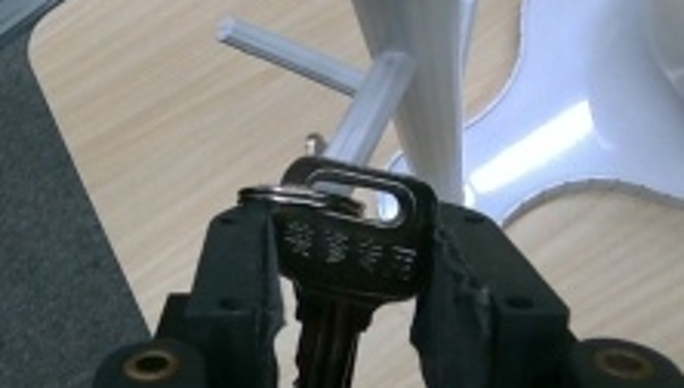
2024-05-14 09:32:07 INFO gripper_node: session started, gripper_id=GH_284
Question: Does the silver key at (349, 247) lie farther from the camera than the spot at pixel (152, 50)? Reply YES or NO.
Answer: NO

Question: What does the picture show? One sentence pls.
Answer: Two dark gripper jaws pinch a key by its head in front of a pale peg on a white stand, over a light wood-grain surface.

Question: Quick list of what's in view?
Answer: Key, metal ring, gripper jaws, white pegged stand, wood-look tabletop

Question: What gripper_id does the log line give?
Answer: GH_284

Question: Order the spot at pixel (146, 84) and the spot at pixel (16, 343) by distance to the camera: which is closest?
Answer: Should be the spot at pixel (146, 84).

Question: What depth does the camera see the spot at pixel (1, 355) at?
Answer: Close to 1.015 m.

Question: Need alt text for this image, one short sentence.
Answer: A black gripper holds a key with a metal ring near a white stand with pegs.

